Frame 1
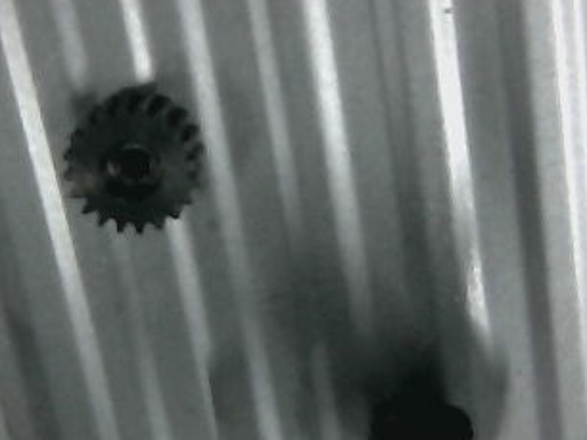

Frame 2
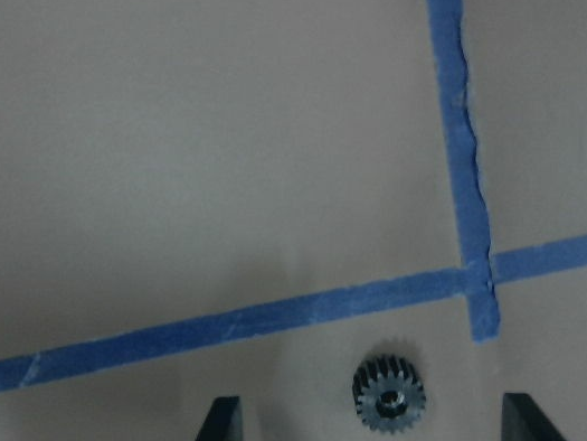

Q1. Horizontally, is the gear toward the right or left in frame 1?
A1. left

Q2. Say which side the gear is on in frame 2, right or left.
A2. right

